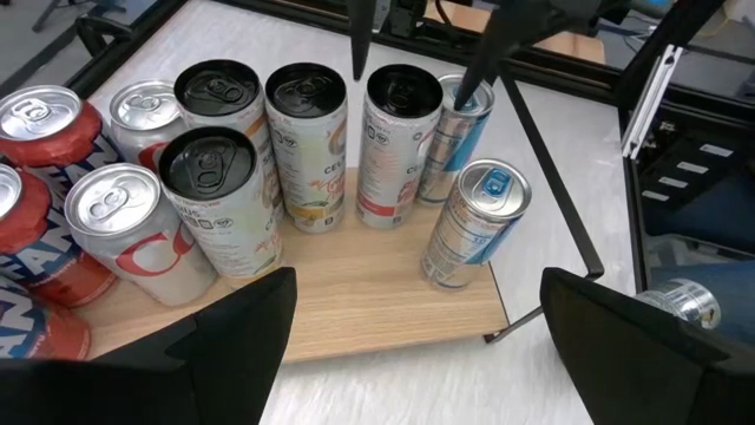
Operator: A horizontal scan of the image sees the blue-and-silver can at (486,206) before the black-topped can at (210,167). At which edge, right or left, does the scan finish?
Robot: Left
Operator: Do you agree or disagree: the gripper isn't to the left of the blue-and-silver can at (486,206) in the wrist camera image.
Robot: Disagree
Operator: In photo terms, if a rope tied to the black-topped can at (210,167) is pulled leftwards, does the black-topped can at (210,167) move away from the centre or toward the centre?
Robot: Away from the centre
